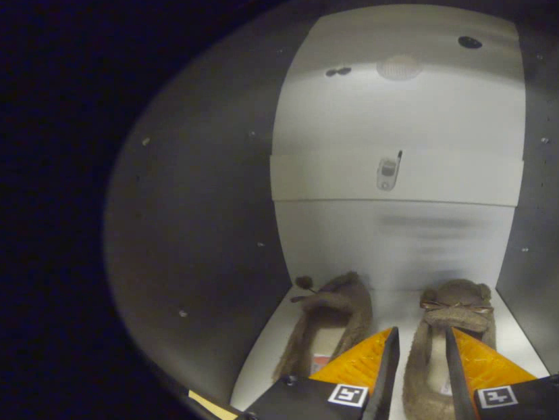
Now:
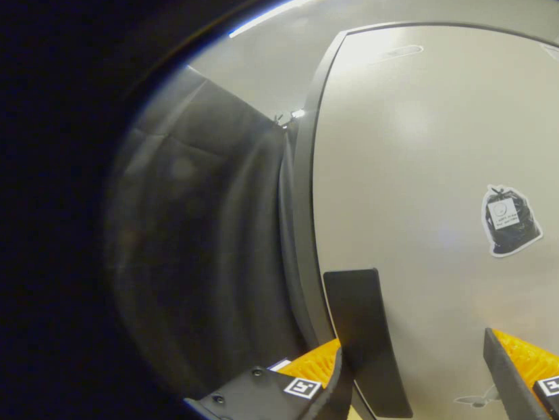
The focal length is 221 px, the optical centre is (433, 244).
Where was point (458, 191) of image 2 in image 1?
out of view
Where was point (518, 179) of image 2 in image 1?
out of view
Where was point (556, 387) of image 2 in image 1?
on the gripper
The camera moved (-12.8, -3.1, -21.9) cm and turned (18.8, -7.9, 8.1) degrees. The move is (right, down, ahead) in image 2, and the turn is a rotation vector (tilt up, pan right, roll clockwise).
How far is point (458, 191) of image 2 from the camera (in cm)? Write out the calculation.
Same point in image 1: out of view, so can't triangulate
Depth by eye ~ 14.7 cm
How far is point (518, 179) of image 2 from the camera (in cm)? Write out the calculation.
Same point in image 1: out of view, so can't triangulate
Depth by eye ~ 14.6 cm
